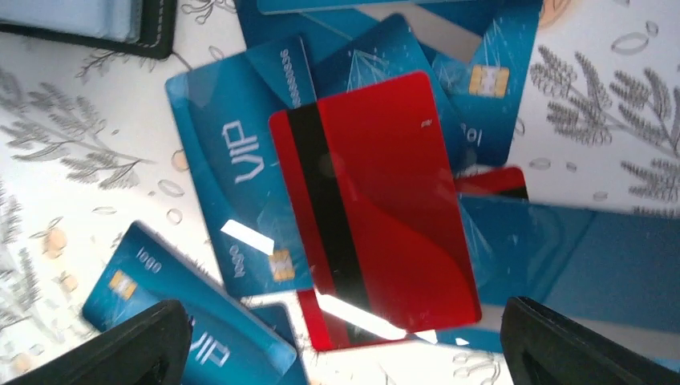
Input: Jaw opening for the red card (m)? Leave out the unit.
Output: 0.055
Input: i need the depth for the red card
Use m. Leave out the unit.
Output: 0.116
Input: Give me a length estimate for the red card. Use m. Leave out the unit.
Output: 0.084
